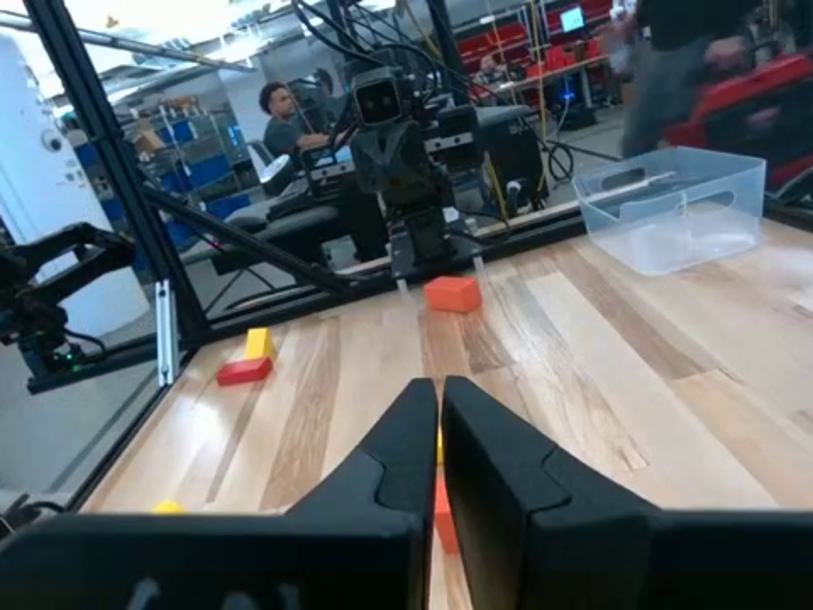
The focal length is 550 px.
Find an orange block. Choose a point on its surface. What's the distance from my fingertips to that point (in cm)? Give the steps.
Where the fingertips would meet: pixel (441, 402), depth ~ 10.9 cm
Orange block: pixel (453, 293), depth ~ 61.6 cm
Ahead = object depth - fingertip depth = 61.6 - 10.9 = 50.7 cm
Right of the fingertips ~ 6.3 cm
Down from the fingertips ~ -3.5 cm
Straight-line distance = sqrt(ahead**2 + right**2 + down**2) = sqrt(50.7**2 + 6.3**2 + (-3.5)**2) = 51.2 cm
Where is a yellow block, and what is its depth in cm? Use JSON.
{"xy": [261, 344], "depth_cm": 67.9}
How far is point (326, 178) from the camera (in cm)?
114.6
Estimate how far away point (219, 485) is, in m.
0.45
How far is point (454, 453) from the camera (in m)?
0.09
